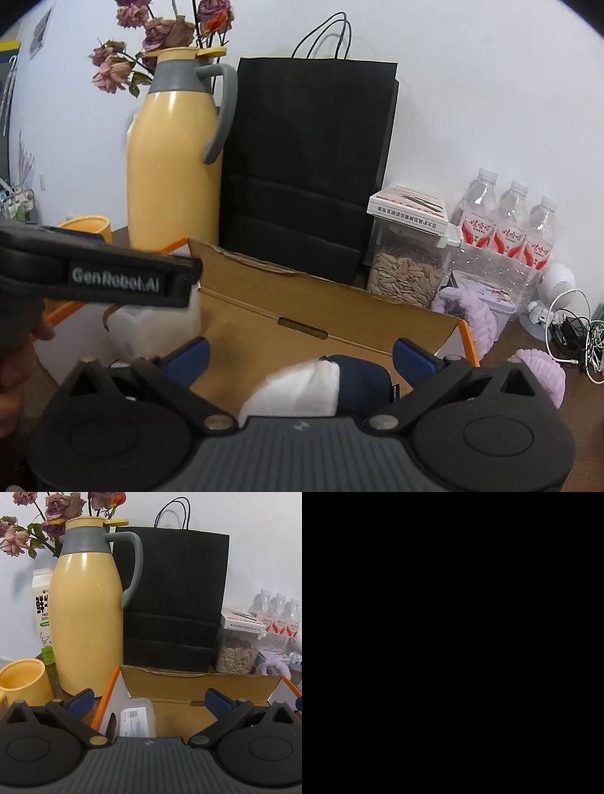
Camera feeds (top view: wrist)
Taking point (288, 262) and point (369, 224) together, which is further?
point (288, 262)

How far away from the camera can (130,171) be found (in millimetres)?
304

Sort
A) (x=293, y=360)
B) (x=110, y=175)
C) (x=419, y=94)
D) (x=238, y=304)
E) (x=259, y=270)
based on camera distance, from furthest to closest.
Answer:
(x=110, y=175)
(x=419, y=94)
(x=238, y=304)
(x=259, y=270)
(x=293, y=360)

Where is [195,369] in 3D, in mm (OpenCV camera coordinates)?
(-47, 43, 113)

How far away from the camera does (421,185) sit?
430 millimetres

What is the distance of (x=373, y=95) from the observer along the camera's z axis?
0.297 metres

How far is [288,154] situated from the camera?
38.6cm

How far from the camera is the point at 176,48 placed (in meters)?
0.237

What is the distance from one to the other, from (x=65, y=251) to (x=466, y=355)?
281mm

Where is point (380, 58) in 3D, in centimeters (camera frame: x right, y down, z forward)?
(13.1, -36.1, 35.9)

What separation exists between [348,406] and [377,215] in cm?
21.8

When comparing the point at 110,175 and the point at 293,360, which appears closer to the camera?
the point at 293,360

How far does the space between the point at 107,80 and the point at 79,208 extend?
786 millimetres

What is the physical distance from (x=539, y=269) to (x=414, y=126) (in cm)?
31.8

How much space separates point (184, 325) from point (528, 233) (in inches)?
19.85

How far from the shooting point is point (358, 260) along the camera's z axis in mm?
397

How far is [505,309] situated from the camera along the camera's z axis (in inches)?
12.65

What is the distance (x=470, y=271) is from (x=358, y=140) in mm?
271

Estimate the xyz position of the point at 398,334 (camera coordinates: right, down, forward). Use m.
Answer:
(0.102, 0.065, 0.283)

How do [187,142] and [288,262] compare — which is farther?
[288,262]

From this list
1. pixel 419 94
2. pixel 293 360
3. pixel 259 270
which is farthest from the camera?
pixel 419 94

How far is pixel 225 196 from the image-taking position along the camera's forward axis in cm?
44.8

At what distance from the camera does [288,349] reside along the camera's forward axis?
0.944ft
